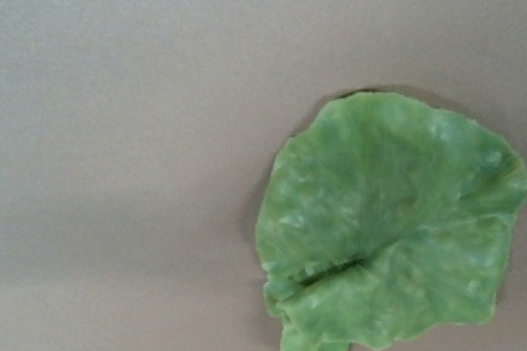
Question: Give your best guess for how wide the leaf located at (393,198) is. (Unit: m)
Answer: 0.108 meters or so.

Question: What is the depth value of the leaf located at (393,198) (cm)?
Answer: Approximately 21.5 centimeters.

